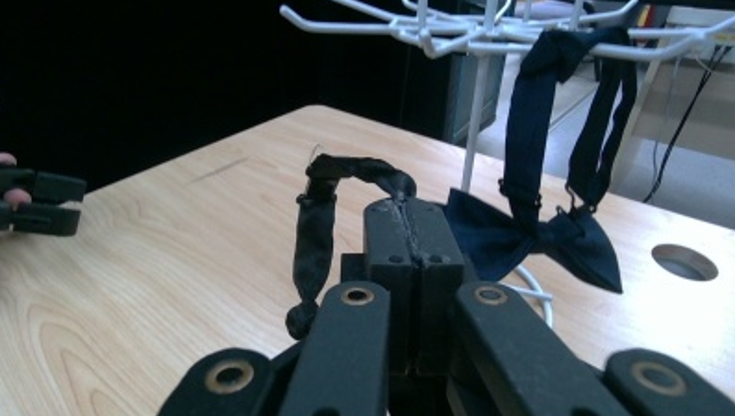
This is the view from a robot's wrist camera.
Prompt: Need to know if pixel (430, 195) is further from the camera than pixel (660, 322). True or false?
Response: True.

Prompt: depth from camera for pixel (12, 365)
Reply in plain English.
Response: Somewhere near 0.276m.

Prompt: Let me check the distance from pixel (30, 56) to pixel (660, 322). Reply in plain English.
Response: About 1.063m, straight-line.

Prompt: Quick sanity check: pixel (584, 313) more than 0.2m out from the camera? True or false?
Response: True.

